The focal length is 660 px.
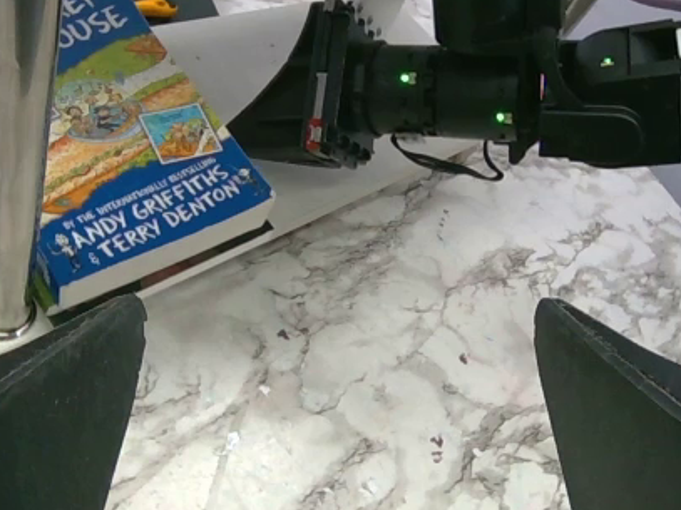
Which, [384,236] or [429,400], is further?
[384,236]

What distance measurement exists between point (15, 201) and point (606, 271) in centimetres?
57.5

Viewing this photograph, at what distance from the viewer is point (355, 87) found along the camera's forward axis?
1.292 feet

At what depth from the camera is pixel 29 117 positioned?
228mm

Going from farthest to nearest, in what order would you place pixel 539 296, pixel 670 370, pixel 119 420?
pixel 539 296 > pixel 119 420 > pixel 670 370

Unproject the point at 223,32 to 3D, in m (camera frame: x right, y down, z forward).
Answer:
(-0.096, -0.183, 0.537)

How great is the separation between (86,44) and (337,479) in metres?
0.317

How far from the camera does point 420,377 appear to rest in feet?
1.653

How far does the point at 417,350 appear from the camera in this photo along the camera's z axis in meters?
0.517

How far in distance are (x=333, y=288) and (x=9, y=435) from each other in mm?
426

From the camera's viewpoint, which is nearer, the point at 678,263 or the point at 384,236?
the point at 384,236

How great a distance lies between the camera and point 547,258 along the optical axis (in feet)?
2.113

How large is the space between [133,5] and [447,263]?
1.077 ft

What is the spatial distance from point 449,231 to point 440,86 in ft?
0.818

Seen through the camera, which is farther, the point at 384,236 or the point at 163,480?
the point at 384,236

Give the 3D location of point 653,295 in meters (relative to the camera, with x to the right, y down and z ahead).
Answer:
(0.332, 0.042, 0.680)

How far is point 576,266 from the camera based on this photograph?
65.6 cm

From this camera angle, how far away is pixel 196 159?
385 millimetres

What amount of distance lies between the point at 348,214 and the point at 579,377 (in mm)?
457

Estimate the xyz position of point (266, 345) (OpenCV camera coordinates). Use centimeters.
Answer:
(-5.1, 6.3, 46.8)

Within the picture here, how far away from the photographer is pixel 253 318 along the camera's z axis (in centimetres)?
47.6

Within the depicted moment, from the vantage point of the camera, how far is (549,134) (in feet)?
1.154

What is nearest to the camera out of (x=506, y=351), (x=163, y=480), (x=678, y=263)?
(x=163, y=480)
